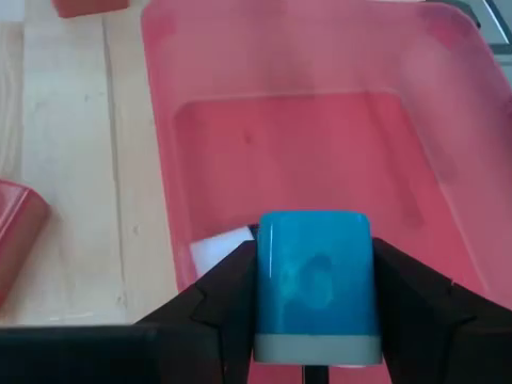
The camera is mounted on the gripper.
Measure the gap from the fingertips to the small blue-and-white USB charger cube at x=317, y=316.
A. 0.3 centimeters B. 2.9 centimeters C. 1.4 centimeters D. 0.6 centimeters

B

